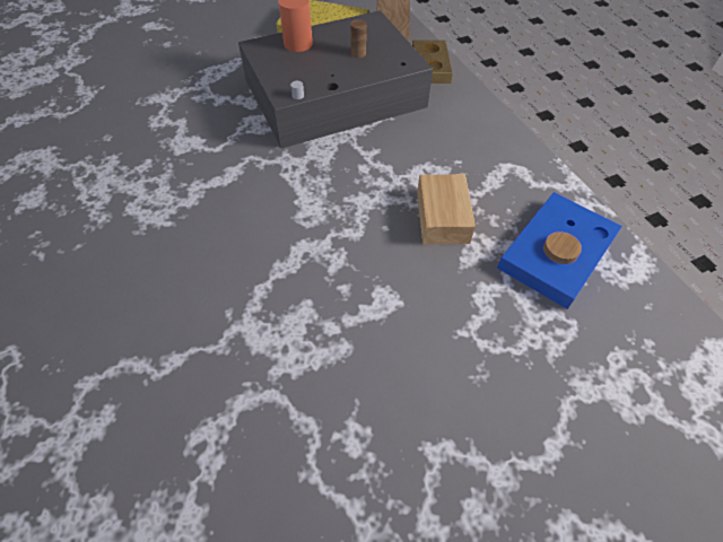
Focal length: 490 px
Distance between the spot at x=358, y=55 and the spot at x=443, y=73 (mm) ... 118
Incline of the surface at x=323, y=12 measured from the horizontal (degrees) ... 0
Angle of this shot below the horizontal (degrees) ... 55
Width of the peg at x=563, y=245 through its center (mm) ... 31
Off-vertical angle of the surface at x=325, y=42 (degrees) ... 90
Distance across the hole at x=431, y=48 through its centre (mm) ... 22
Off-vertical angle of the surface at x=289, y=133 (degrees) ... 0
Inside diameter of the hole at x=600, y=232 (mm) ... 15
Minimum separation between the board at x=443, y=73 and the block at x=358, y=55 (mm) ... 10
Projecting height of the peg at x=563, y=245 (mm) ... 8
